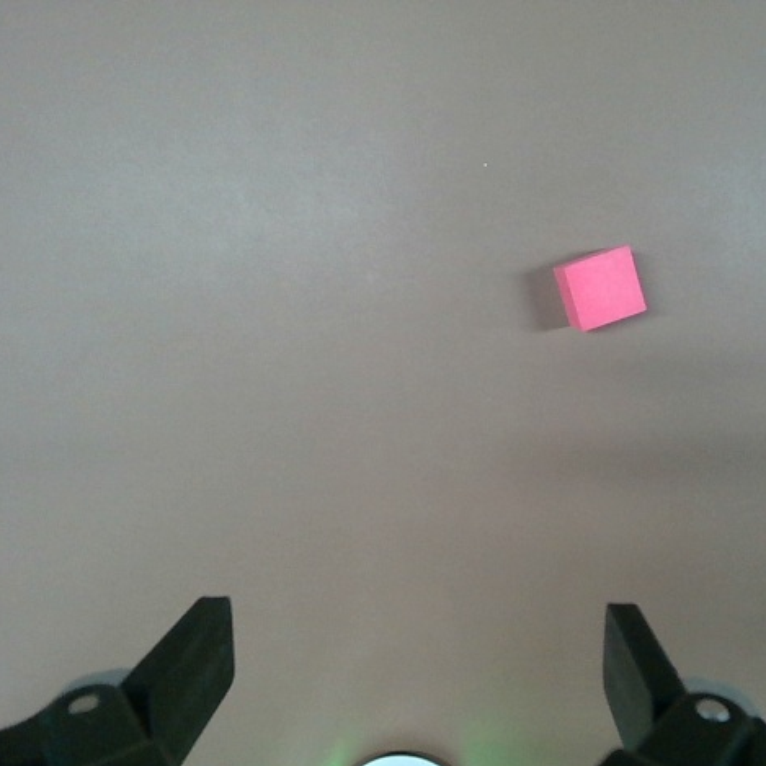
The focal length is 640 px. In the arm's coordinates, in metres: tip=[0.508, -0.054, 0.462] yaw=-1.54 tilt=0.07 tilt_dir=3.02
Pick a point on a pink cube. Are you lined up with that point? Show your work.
Pink cube: pixel (601, 289)
Where the gripper would land: (453, 388)
Gap right in the picture ~ 0.132 m
Gap up in the picture ~ 0.092 m
Picture right, in the arm's axes = (cos(yaw), sin(yaw)) = (cos(-1.54), sin(-1.54)) = (0.031, -1.000)
Picture up, in the arm's axes = (-sin(yaw), cos(yaw)) = (1.000, 0.031)
Move = gap right * picture right + gap up * picture up = 0.132 * (0.031, -1.000) + 0.092 * (1.000, 0.031) = (0.096, -0.129) m
New position = tip + move = (0.508, -0.054) + (0.096, -0.129) = (0.604, -0.183) m
Distance to move = sqrt(0.096**2 + (-0.129)**2) = 0.161 m
Lined up (within 0.02 m)? 0.161 >= 0.02, so no
